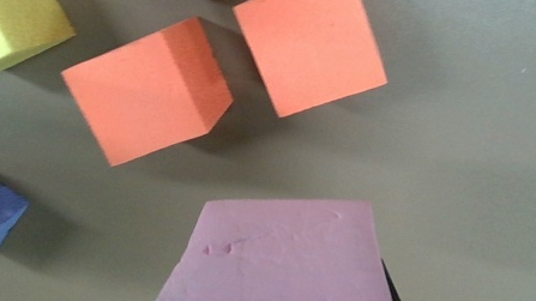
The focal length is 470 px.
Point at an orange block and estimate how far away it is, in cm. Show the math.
Location: (308, 34)
Edge pixels: (256, 61), (368, 23)
Apparent size = sqrt((368 - 256)^2 + (61 - 23)^2) = 118 px
Physical size ≈ 6.0 cm
Depth = focal length * physical size / apparent size = 470 * 6.0 / 118 = 23.9 cm
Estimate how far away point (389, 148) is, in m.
0.307
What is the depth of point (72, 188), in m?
0.335
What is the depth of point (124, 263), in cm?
35.2
